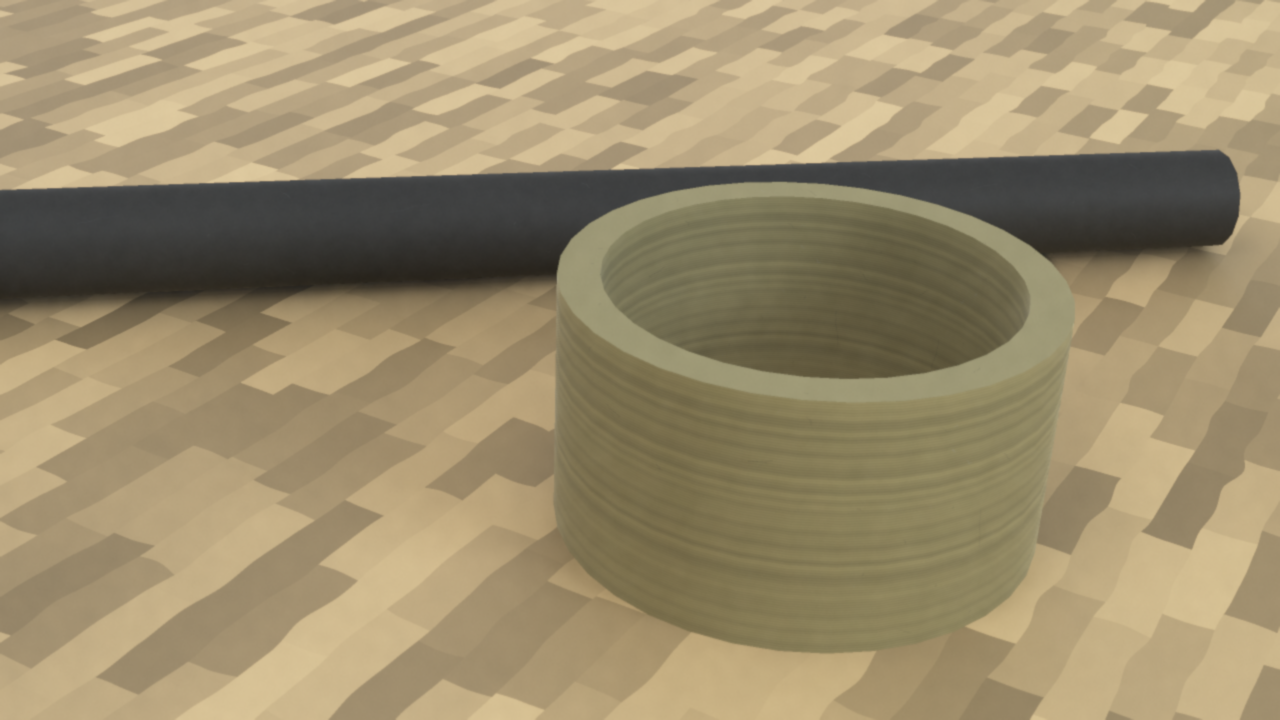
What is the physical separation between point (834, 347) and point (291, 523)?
0.12m

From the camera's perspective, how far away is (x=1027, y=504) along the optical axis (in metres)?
0.29

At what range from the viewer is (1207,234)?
0.43 m

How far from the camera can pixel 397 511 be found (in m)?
0.32

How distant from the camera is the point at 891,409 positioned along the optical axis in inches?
10.34

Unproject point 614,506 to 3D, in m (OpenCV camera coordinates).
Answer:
(-0.004, 0.025, 0.288)

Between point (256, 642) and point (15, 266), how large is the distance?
0.14 metres

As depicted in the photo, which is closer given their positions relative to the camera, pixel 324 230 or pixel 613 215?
pixel 613 215

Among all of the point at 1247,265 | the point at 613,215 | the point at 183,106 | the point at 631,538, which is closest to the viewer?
the point at 631,538

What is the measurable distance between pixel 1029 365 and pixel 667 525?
0.212 ft

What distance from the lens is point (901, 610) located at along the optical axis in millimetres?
282

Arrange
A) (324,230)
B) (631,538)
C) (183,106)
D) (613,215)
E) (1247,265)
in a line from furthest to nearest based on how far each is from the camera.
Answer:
(183,106), (1247,265), (324,230), (613,215), (631,538)

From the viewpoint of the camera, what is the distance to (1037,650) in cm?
28.6

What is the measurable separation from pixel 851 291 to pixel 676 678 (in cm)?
10.0

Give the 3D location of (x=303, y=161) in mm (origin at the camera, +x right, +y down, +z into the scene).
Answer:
(-94, -55, 473)

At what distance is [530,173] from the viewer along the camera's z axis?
0.40 metres

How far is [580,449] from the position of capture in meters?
0.29

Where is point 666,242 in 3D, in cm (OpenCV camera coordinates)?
(0.5, -2.3, 32.9)

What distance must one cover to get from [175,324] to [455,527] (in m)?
0.11

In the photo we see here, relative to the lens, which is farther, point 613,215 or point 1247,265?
point 1247,265

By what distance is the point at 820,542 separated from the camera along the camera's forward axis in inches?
10.76

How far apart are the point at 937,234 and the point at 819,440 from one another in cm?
7.8
